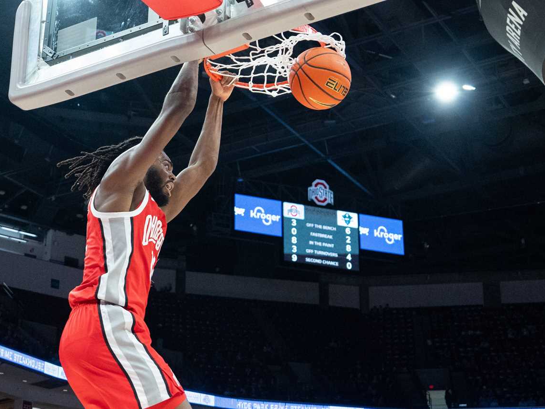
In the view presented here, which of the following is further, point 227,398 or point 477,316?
point 477,316

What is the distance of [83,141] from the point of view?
14768mm

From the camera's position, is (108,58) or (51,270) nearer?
(108,58)

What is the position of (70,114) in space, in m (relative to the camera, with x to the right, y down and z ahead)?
(-3.80, -1.69, 13.54)

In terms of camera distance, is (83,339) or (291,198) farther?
(291,198)

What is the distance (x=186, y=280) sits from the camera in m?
21.0

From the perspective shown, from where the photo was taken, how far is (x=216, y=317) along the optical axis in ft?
64.6

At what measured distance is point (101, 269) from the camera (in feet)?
8.88

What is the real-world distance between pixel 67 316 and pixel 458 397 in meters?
9.94

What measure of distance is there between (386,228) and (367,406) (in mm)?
4375

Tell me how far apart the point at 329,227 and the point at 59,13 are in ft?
38.2

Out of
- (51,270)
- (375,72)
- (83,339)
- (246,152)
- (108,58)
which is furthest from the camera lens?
(51,270)

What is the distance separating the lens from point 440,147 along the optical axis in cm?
1552

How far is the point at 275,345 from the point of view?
1999cm

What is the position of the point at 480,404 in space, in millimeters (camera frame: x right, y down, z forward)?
(4813, 4636, 16872)

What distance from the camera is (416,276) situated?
2216 cm

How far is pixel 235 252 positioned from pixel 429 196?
6.34 m

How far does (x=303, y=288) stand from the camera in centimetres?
2208

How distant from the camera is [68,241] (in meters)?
19.3

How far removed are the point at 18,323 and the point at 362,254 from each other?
24.7 feet

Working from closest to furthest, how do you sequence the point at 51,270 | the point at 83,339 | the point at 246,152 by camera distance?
the point at 83,339 < the point at 246,152 < the point at 51,270

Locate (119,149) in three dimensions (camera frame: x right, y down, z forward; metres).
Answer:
(-0.69, -0.25, 3.24)

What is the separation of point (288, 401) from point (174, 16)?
14206 millimetres
